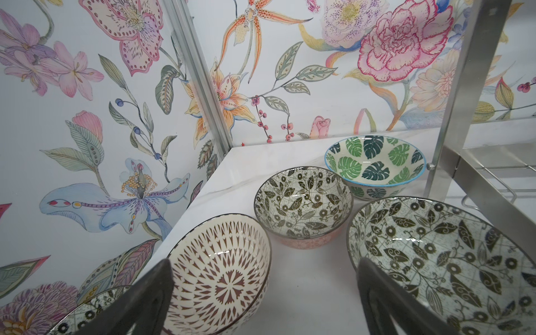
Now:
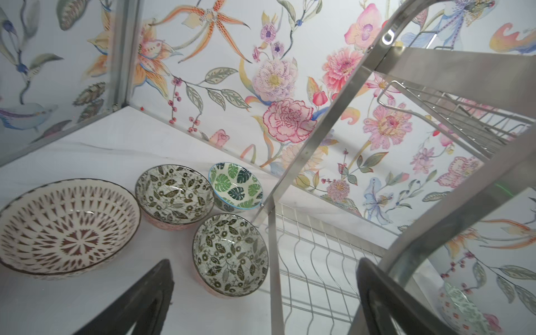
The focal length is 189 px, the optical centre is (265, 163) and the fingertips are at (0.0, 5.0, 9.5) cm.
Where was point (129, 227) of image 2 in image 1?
[264, 258]
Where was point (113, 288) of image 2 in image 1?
out of view
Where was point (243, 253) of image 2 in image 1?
[445, 254]
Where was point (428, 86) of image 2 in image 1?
out of view
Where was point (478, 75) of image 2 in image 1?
out of view
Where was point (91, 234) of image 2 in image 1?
[236, 275]
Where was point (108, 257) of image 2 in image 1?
[254, 300]
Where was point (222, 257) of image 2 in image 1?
[409, 269]
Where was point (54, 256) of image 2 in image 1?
[213, 307]
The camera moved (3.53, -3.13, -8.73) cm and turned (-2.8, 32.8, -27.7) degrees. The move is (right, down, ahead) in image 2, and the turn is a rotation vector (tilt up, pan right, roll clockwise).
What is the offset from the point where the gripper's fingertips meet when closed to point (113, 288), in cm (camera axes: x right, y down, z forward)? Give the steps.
Same point in image 1: out of view, so can't triangulate
Depth: about 22.2 cm
Right of the camera: about -18.0 cm
Down from the camera: about 13.9 cm
From the fingertips = (right, down, depth) - fingertips = (-18.0, 13.9, 22.2) - (0.0, 5.0, 9.5) = (-18.0, 8.9, 12.7) cm
Would closing now pinch that exact spot? no
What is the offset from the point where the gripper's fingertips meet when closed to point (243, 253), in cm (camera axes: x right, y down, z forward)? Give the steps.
Same point in image 1: (445, 254)
Lens distortion: small, but non-square pixels can throw off triangulation
Depth: about 31.9 cm
Right of the camera: about -3.8 cm
Down from the camera: about 14.3 cm
From the fingertips = (right, down, depth) - fingertips = (-3.8, 14.3, 31.9) - (0.0, 5.0, 9.5) = (-3.8, 9.3, 22.4) cm
Would closing now pinch that exact spot? no
